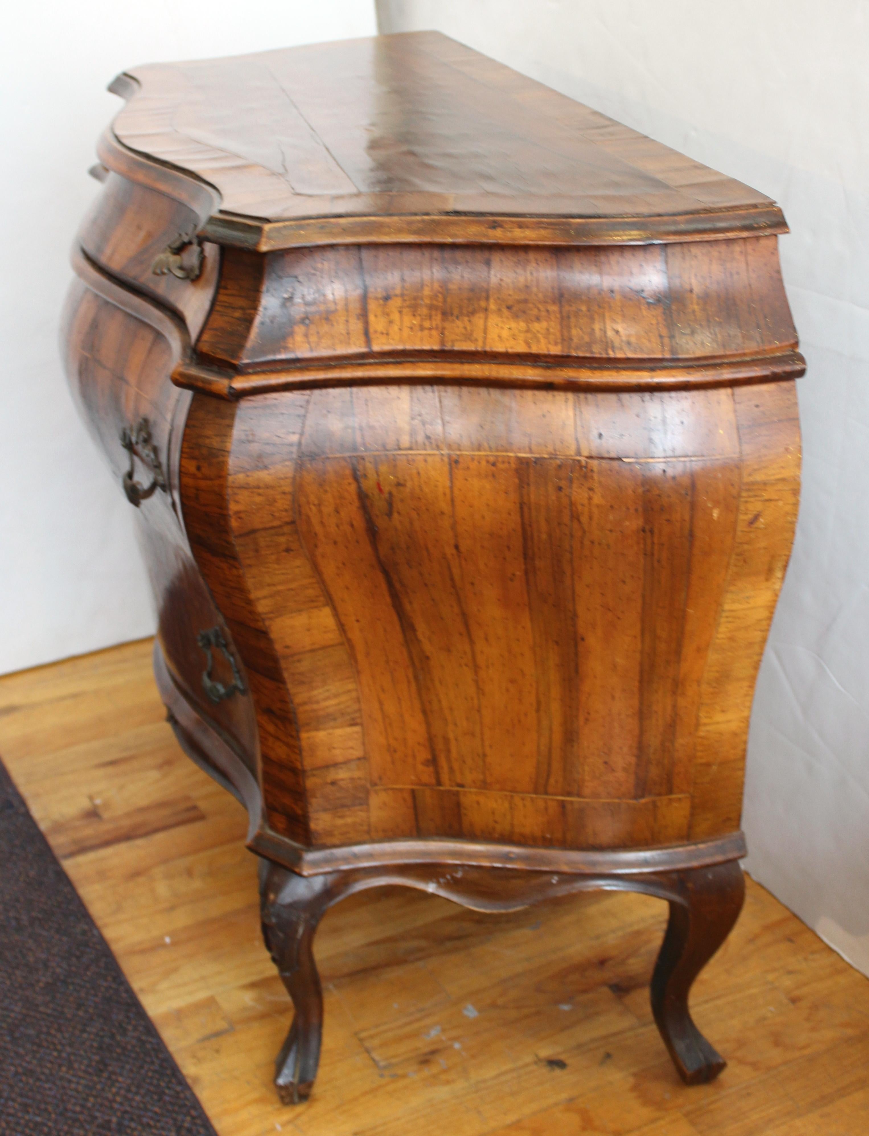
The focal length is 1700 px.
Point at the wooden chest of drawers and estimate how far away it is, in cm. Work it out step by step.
Position in the image: (447, 478)
Opposite edges: (311, 49), (685, 1075)
Apparent size = sqrt((685 - 311)**2 + (1075 - 49)**2) = 1092 px
Physical size ~ 92.7 cm
Distance from the camera = focal length * physical size / apparent size = 1700 * 92.7 / 1092 = 144.3 cm
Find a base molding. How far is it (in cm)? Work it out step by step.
Position in the image: (412, 851)
Opposite edges: (185, 751), (740, 856)
Apparent size = sqrt((740 - 185)**2 + (856 - 751)**2) = 565 px
Physical size ~ 52.1 cm
Distance from the camera = focal length * physical size / apparent size = 1700 * 52.1 / 565 = 156.8 cm
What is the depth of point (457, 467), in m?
1.383
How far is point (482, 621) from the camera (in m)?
1.447
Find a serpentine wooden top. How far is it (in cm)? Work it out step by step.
Position in the image: (408, 151)
Opposite edges: (118, 117), (777, 208)
Apparent size = sqrt((777 - 118)**2 + (208 - 117)**2) = 665 px
Physical size ~ 61.3 cm
Distance from the camera = focal length * physical size / apparent size = 1700 * 61.3 / 665 = 156.7 cm
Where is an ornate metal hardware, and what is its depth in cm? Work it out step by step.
Position in the image: (148, 459)
Opposite edges: (139, 419), (144, 500)
Apparent size = sqrt((144 - 139)**2 + (500 - 419)**2) = 81 px
Physical size ~ 7.4 cm
Distance from the camera = focal length * physical size / apparent size = 1700 * 7.4 / 81 = 155.3 cm
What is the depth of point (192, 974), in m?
1.943
